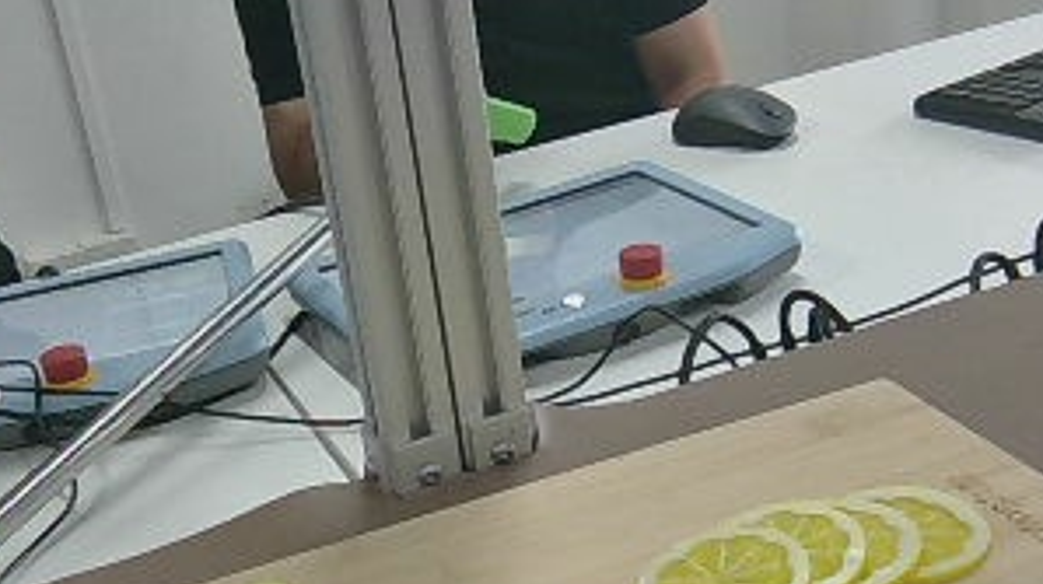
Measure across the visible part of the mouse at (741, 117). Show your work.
True span ≈ 9.4 cm
Edges: (677, 117), (792, 117)
Span in pixels = 792 - 677 = 115 px
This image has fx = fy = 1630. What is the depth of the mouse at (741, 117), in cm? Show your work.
Depth = focal length * true span / span in pixels = 1630 * 9.4 / 115 = 133.2 cm
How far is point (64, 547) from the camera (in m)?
0.88
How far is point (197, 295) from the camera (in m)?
1.12
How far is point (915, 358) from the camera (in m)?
0.71
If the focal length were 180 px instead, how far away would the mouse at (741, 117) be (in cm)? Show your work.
Depth = focal length * true span / span in pixels = 180 * 9.4 / 115 = 14.7 cm
